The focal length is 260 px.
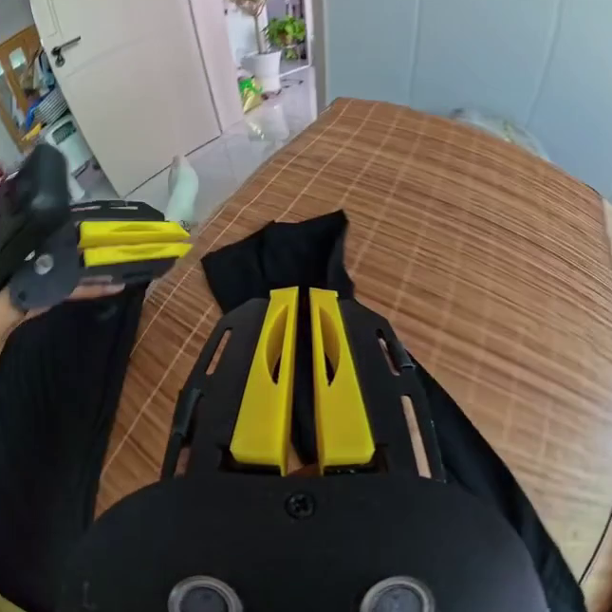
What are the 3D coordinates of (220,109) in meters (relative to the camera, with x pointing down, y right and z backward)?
(-1.703, -0.750, -1.870)

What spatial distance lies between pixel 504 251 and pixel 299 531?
52.0 centimetres

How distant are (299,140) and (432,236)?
395mm

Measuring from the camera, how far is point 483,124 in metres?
0.767

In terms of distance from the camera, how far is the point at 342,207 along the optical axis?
44.9 cm

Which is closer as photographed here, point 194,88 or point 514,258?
point 514,258

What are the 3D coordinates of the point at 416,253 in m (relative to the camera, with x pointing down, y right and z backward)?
(-0.083, 0.174, -0.394)

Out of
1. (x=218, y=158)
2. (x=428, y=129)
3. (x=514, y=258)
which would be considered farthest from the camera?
(x=218, y=158)

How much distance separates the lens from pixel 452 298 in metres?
0.355

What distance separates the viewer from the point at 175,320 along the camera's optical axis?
0.363 meters

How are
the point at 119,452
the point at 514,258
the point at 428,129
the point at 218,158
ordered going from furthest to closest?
the point at 218,158 → the point at 428,129 → the point at 514,258 → the point at 119,452

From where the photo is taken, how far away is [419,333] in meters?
0.334

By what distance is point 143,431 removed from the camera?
0.287m

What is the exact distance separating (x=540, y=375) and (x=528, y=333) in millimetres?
67

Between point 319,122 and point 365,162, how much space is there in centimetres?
23.0

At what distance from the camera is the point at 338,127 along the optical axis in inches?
23.52

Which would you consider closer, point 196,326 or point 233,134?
point 196,326

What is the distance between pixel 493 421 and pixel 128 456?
47.9 cm

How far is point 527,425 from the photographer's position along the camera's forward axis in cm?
26.0

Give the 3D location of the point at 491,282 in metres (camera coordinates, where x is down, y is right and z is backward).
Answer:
(-0.038, 0.298, -0.364)

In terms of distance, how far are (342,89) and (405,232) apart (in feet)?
4.668

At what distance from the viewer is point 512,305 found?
0.343 metres

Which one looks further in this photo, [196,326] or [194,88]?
[194,88]
